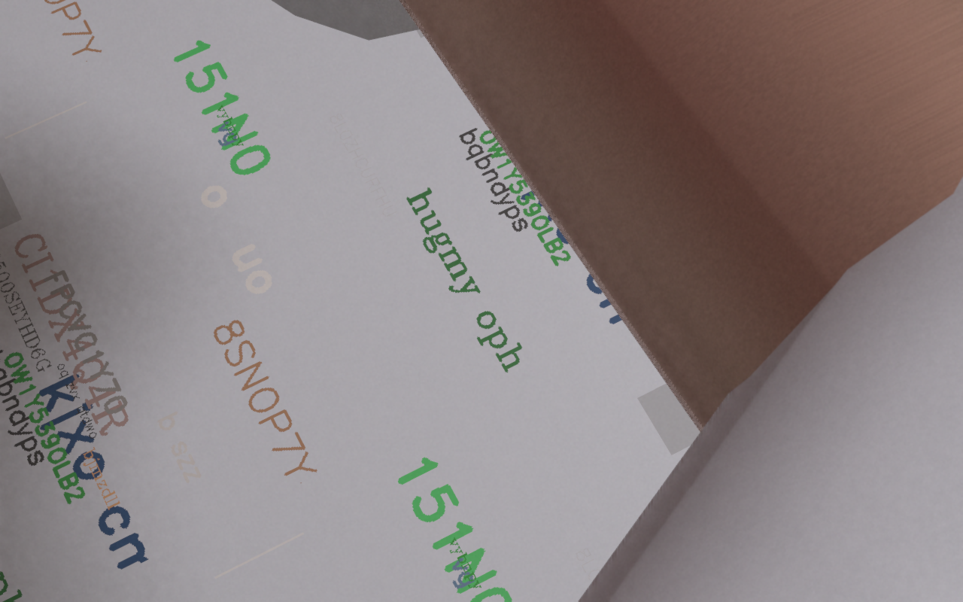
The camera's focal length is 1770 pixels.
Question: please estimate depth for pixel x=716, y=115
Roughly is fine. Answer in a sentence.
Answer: I'd say 218 mm.

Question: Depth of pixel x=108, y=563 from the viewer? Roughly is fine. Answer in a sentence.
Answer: I'd estimate 531 mm.

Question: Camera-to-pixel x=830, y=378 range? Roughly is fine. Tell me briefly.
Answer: Estimated at 189 mm.

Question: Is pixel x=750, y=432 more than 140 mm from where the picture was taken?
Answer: Yep

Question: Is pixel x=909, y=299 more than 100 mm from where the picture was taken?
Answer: Yep

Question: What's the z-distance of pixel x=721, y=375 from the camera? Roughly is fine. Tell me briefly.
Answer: Somewhere near 219 mm.

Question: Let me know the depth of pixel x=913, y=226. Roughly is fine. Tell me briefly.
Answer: Estimated at 199 mm.

